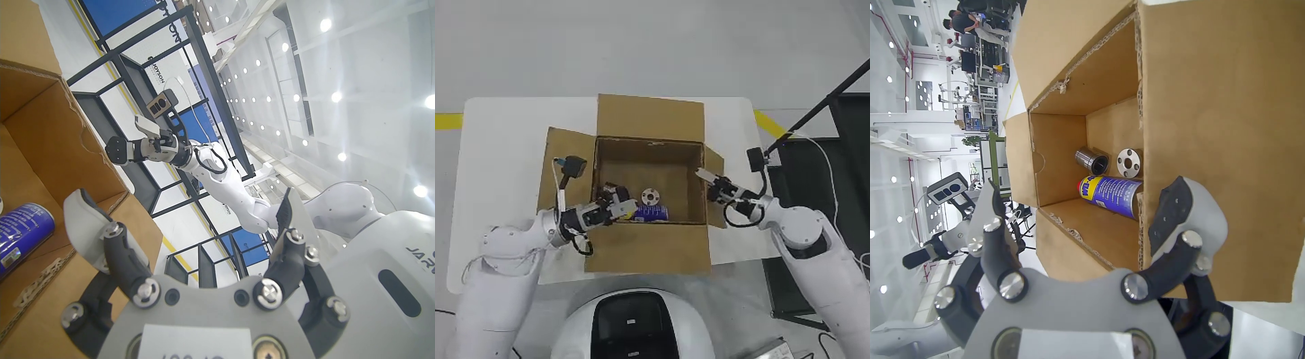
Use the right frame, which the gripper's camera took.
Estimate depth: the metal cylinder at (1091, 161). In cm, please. 36.0
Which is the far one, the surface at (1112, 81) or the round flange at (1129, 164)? round flange at (1129, 164)
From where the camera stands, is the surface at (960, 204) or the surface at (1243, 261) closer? surface at (1243, 261)
